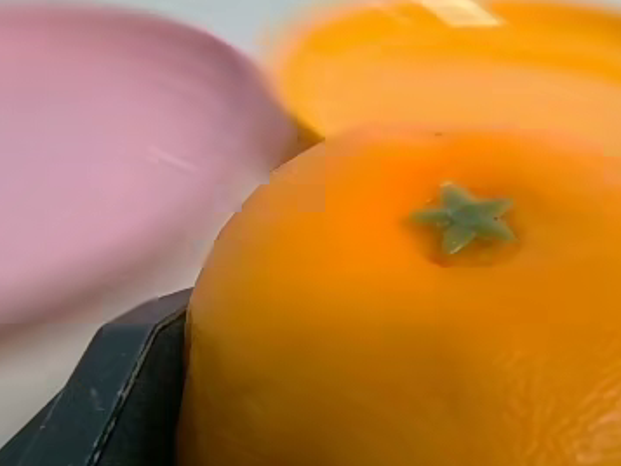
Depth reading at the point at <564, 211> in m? The point at <564, 211> appears at a camera distance of 0.076 m.
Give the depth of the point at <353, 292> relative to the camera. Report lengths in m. Relative to the camera, the point at <353, 292> sits at a depth of 0.069 m.
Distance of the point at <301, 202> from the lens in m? The distance from the camera to the point at <301, 202> is 0.081 m.
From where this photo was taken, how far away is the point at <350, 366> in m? The depth of the point at <350, 366> is 0.064 m.
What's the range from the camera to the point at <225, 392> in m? From the lens, the point at <225, 392> is about 0.071 m away.
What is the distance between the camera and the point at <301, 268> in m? In this image, the depth of the point at <301, 268> is roughly 0.072 m.
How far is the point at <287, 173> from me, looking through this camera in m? The distance between the camera and the point at <287, 173> comes out to 0.088 m.
